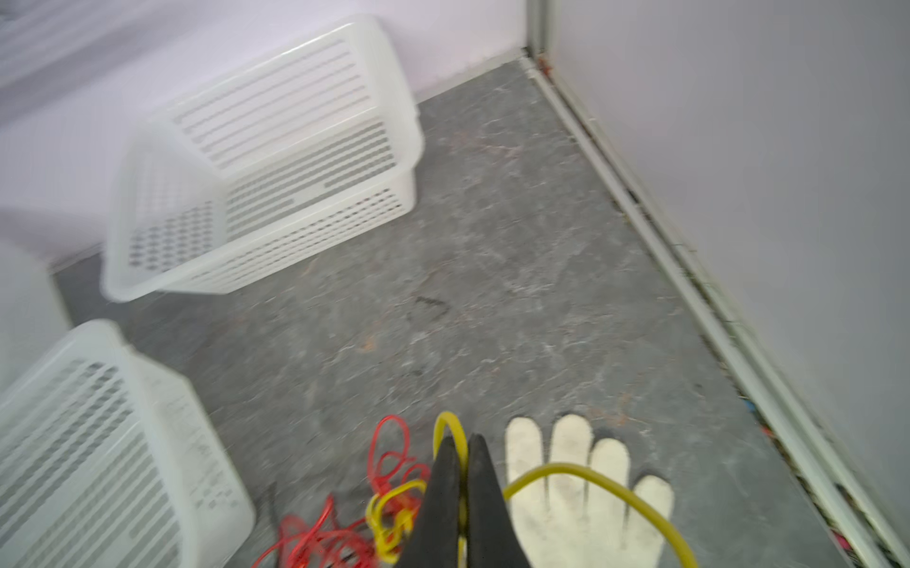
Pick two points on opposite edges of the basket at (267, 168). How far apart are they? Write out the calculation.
Actual size ≈ 35.5 cm
Edge pixels: (108, 237), (413, 100)
Size in pixels = √((413 − 108)² + (237 − 100)²) = 334 px
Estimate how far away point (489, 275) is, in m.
0.35
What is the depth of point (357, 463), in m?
0.31
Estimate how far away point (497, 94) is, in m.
0.45
